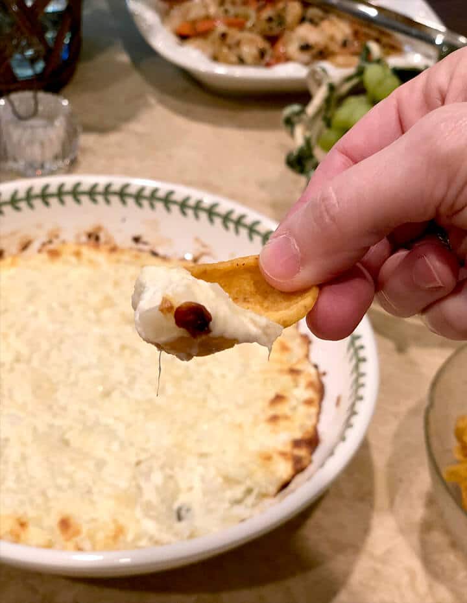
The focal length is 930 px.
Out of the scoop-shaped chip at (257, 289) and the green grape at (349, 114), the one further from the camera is the green grape.
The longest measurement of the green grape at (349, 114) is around 2.4 cm.
